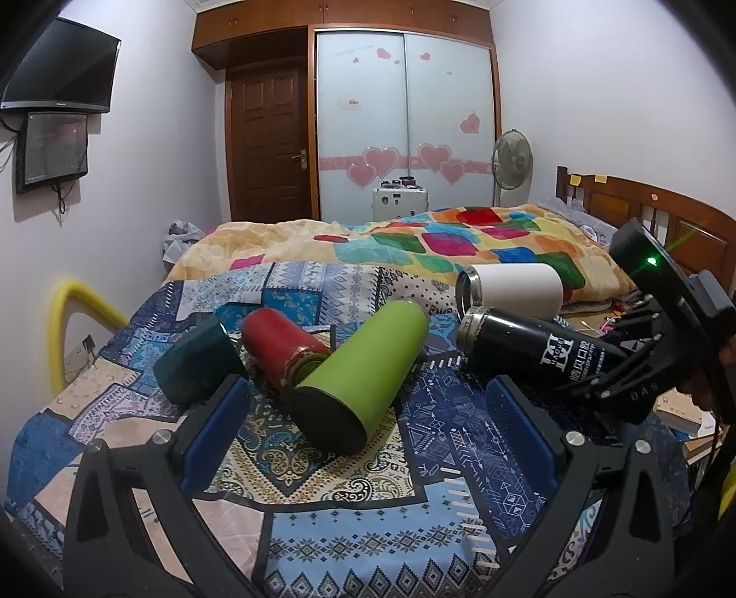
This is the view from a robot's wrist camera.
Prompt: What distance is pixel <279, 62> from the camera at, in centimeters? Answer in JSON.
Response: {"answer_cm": 195.9}

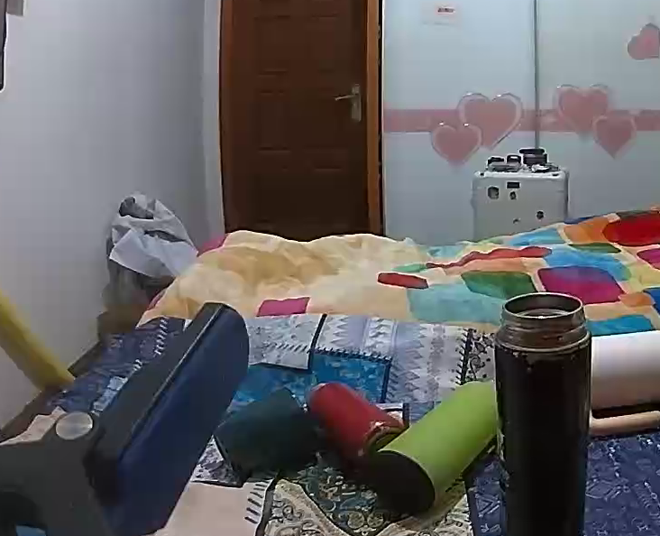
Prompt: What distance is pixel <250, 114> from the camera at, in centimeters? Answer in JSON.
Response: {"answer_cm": 305.0}

